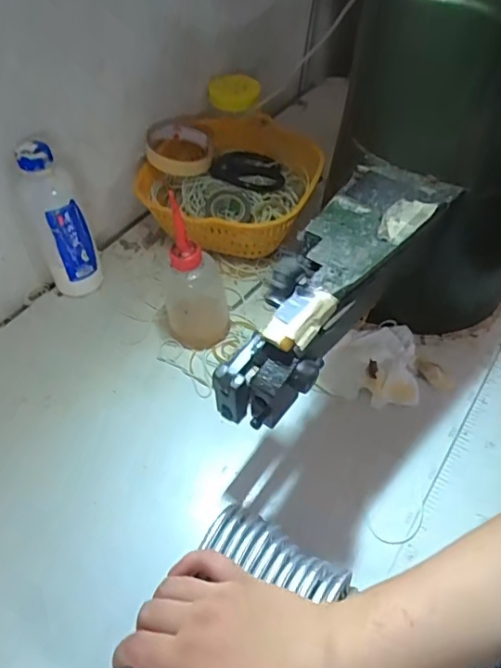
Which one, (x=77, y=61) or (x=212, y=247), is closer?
(x=77, y=61)

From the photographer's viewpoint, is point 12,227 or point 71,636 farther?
point 12,227

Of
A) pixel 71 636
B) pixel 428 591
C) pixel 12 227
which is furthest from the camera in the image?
pixel 12 227

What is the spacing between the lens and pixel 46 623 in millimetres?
395

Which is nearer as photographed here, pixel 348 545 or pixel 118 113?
pixel 348 545

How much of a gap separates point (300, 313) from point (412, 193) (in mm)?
165

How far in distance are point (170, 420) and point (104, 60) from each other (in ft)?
1.241

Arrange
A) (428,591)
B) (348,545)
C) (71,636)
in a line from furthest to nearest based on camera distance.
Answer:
(348,545) → (71,636) → (428,591)

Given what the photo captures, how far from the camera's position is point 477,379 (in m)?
0.532

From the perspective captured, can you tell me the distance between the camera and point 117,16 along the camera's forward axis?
0.532 metres

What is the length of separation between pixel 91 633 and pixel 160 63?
0.582 m

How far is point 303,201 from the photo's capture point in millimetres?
663

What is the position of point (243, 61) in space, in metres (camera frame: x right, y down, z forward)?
(-0.010, -0.408, 0.770)

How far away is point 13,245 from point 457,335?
0.483m

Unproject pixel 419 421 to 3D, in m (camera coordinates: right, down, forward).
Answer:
(0.165, 0.086, 0.502)

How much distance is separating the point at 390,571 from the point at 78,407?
323 mm

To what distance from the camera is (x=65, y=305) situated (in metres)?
0.586

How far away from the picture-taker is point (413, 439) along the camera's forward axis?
491 millimetres

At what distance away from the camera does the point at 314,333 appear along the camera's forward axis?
0.342 m

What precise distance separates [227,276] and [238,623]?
39.6cm

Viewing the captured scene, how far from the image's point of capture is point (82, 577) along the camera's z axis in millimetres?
416

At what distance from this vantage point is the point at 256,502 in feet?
1.481

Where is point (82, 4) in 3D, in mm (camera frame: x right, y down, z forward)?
(-159, -312, 487)
